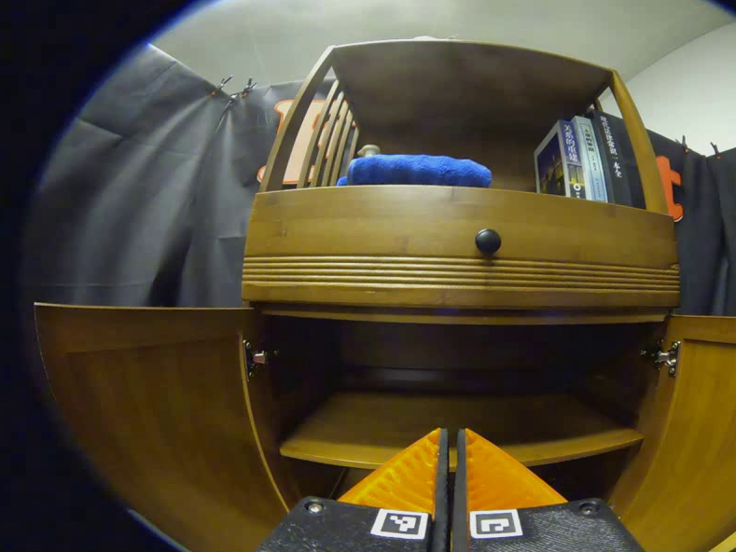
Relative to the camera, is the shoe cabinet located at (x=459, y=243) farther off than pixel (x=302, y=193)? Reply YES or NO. NO
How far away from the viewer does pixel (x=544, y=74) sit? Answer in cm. 33.4 centimeters
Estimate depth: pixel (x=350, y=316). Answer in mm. 286 millimeters
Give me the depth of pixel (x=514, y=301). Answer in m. 0.236 meters
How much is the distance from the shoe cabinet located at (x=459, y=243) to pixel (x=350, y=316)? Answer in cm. 12.9 centimeters
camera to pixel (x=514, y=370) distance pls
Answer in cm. 48.9 centimeters
